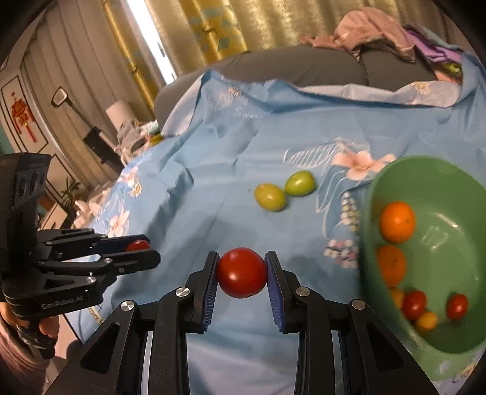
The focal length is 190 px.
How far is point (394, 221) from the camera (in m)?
0.145
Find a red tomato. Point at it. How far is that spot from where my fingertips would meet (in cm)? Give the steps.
Where the fingertips would meet: pixel (243, 259), depth ≈ 12.9 cm
Red tomato: pixel (242, 273), depth ≈ 10.1 cm
Ahead = object depth - fingertip depth = 10.1 - 12.9 = -2.8 cm
Right of the fingertips ≈ -0.1 cm
Down from the fingertips ≈ 0.0 cm
Total distance = sqrt(ahead^2 + right^2 + down^2) = sqrt((-2.8)^2 + (-0.1)^2 + 0.0^2) = 2.8 cm
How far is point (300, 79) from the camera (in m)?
0.421
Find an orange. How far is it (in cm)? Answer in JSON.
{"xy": [397, 218], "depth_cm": 14.2}
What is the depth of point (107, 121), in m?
1.106
